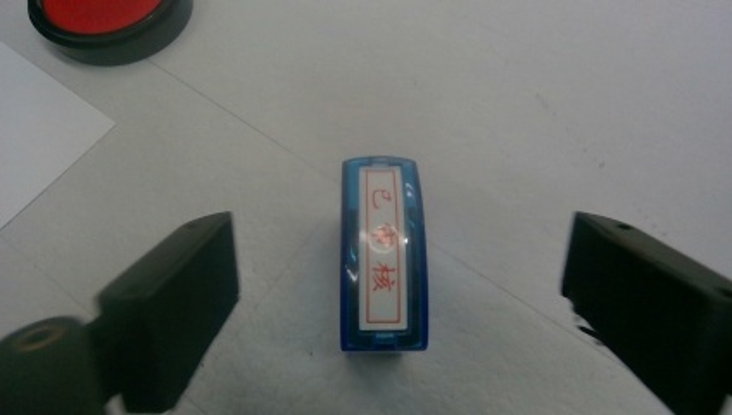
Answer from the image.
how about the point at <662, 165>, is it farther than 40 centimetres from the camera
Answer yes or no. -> no
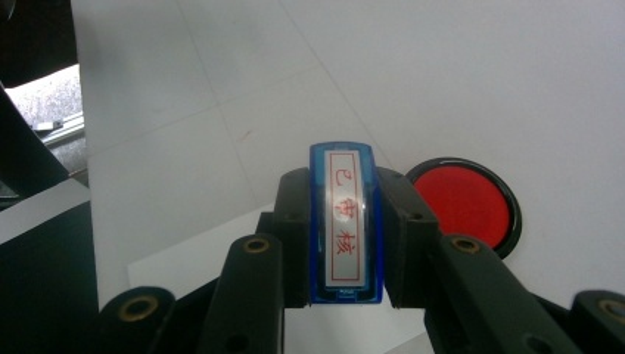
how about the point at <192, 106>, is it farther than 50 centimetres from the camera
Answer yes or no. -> no
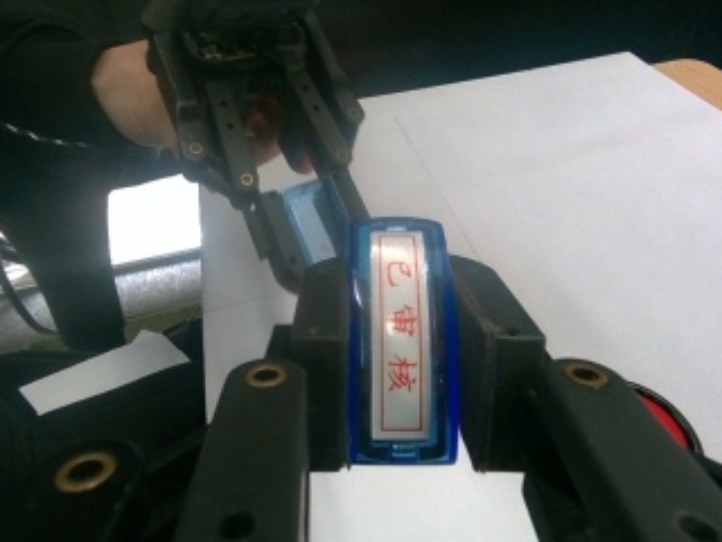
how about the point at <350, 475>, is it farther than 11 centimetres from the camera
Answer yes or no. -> yes
